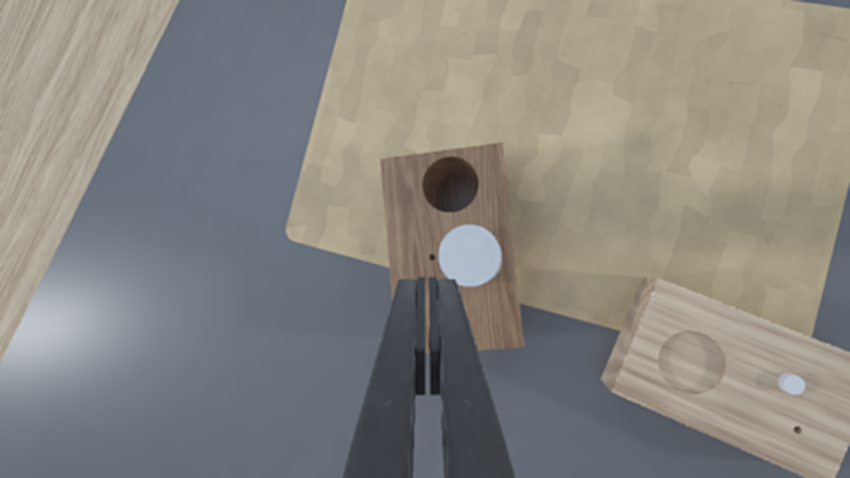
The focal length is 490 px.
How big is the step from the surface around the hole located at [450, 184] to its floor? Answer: 6.5 cm
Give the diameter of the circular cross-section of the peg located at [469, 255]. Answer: 3.8 cm
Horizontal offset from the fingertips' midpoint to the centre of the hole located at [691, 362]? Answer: 15.7 cm
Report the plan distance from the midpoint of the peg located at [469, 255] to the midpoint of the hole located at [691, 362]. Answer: 16.7 cm
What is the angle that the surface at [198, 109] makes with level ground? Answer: 0 deg
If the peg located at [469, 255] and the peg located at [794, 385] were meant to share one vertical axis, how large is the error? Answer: 22.7 cm
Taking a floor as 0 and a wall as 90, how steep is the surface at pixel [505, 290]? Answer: 0 deg
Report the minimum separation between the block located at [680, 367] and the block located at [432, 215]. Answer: 7.0 cm
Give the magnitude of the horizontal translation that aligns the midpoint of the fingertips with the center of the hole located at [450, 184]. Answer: 7.3 cm
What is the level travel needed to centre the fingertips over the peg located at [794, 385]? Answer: 21.8 cm
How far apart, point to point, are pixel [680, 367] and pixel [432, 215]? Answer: 20.9 cm
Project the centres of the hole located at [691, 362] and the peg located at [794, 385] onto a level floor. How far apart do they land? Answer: 6.2 cm
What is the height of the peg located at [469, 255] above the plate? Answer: 4.8 cm
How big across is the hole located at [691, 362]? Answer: 4.4 cm
